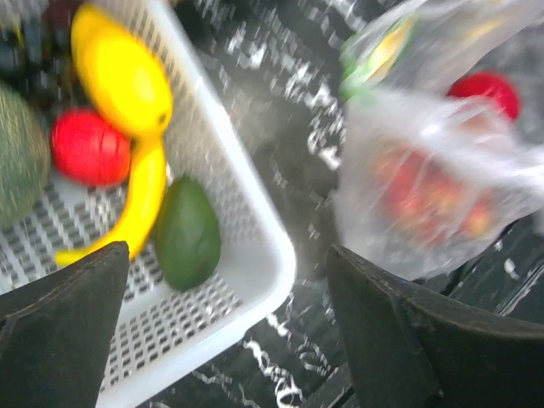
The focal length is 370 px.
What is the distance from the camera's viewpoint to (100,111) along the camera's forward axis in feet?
0.90

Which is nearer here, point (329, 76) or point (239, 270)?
point (239, 270)

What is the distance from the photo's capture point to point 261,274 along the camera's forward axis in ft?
0.94

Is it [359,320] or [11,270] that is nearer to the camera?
[359,320]

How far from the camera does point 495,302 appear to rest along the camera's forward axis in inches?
18.58

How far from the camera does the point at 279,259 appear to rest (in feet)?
0.90

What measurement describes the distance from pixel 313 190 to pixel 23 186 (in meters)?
0.27

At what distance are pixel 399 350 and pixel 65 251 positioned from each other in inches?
12.21

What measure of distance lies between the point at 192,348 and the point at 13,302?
0.19 m

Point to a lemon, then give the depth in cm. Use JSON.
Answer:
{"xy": [124, 77], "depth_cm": 25.9}

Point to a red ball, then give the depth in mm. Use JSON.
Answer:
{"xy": [90, 145], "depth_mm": 273}

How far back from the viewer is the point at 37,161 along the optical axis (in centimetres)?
24.5

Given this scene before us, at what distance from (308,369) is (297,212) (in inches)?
6.47

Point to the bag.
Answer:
(439, 170)

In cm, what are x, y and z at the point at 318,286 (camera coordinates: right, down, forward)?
(4.8, 8.7, 39.8)

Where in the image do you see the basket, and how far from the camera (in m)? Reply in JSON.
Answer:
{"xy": [252, 212], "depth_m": 0.275}

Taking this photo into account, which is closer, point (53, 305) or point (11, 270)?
point (53, 305)

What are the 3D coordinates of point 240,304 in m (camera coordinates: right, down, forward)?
(-0.025, 0.077, 0.279)

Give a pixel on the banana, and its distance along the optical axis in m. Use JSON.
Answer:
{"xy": [133, 200], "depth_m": 0.306}

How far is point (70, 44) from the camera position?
27.5 centimetres

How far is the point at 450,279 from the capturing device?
1.501 ft

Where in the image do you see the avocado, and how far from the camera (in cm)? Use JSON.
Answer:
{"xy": [188, 230], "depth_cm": 29.6}

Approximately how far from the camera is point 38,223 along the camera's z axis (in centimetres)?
31.2
